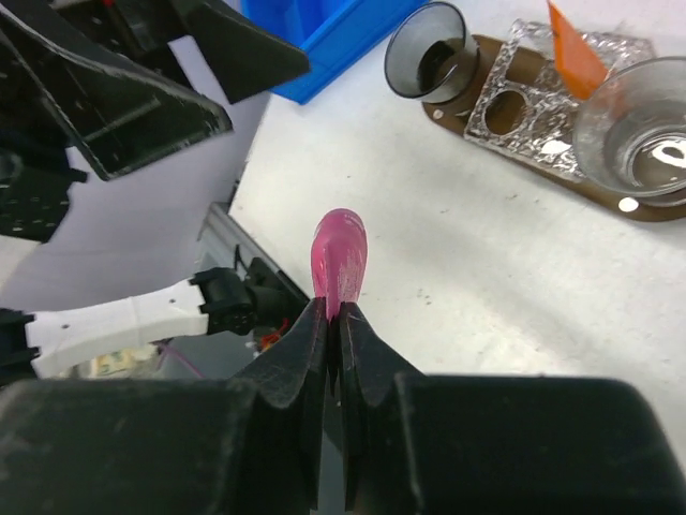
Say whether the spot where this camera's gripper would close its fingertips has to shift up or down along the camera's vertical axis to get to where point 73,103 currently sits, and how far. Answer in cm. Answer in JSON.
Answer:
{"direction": "up", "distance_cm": 9.5}

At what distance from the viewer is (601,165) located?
0.289 meters

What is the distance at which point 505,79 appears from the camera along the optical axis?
342mm

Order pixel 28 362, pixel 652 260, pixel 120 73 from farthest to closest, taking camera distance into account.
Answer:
pixel 28 362 → pixel 652 260 → pixel 120 73

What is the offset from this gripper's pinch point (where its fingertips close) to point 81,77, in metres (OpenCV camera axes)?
(-0.126, -0.107, 0.058)

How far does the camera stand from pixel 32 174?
0.283 meters

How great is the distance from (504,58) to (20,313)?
55.9cm

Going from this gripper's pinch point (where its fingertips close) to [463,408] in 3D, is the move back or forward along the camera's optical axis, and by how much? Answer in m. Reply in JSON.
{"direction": "back", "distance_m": 0.117}

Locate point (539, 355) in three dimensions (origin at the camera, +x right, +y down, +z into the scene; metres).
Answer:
(0.195, 0.098, 0.412)

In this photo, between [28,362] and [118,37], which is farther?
[28,362]

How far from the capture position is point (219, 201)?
85.4cm

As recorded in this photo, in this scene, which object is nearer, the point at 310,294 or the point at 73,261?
the point at 310,294

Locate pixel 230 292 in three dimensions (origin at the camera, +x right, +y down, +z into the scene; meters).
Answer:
(-0.151, 0.050, 0.580)

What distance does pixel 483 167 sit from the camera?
0.462 metres

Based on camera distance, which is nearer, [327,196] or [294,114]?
[327,196]

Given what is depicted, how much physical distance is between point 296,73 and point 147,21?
0.311 ft

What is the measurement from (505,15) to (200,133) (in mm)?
406

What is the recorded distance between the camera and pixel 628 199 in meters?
0.342

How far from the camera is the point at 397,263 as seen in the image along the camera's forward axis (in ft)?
1.755

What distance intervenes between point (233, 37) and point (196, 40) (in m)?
0.030

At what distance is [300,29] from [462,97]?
40.4 centimetres

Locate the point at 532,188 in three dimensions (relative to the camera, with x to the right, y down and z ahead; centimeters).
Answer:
(19.4, -6.9, 42.6)

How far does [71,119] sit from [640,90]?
0.340 m

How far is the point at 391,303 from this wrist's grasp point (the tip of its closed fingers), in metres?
0.397

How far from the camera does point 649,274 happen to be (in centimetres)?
35.5

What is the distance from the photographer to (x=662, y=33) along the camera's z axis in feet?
1.173

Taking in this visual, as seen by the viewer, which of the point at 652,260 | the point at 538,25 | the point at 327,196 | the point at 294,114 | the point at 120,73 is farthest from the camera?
the point at 294,114
